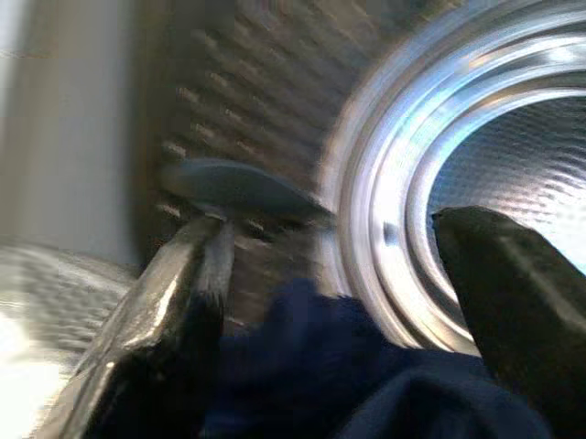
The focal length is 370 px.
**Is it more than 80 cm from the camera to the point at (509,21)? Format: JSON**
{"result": false}

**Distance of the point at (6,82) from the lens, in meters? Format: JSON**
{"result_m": 0.196}

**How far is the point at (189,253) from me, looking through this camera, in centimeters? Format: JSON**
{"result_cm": 6.9}

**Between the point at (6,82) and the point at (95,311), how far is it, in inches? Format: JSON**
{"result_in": 5.1}

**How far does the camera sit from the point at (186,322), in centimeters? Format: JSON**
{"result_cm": 6.1}

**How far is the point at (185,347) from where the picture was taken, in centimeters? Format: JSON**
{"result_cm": 6.2}

